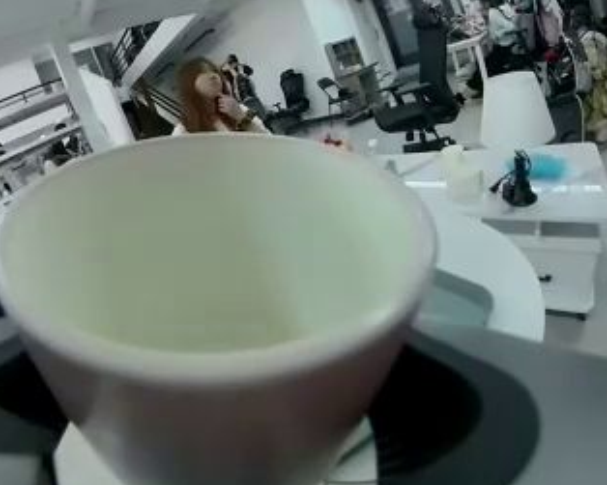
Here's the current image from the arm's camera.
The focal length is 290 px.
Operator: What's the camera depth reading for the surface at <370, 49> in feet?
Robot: Maybe 15.4 feet.
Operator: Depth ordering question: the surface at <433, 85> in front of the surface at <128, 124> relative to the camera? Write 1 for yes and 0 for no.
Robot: 1
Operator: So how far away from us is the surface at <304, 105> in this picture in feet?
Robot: Close to 15.6 feet.
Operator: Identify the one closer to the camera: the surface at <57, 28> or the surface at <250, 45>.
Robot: The surface at <57, 28> is in front.
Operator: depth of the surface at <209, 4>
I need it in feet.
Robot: 11.4 feet, roughly.
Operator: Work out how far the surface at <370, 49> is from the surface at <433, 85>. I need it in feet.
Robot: Around 12.5 feet.
